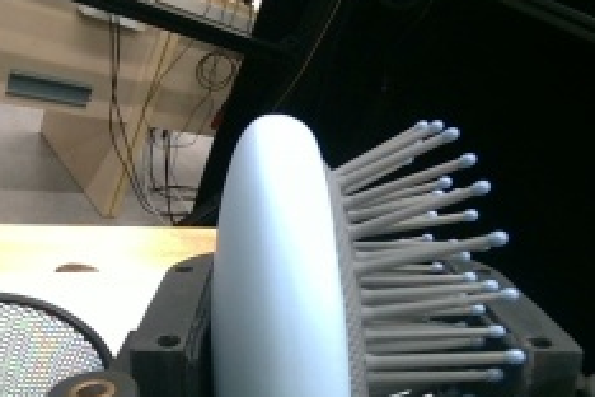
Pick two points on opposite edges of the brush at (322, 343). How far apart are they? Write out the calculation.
True span ≈ 4.4 cm
Endpoints: (214, 343), (507, 343)
Apparent span = 507 − 214 = 293 px
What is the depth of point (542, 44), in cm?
111.3
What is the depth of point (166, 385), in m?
0.079
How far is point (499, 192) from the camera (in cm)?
121.0
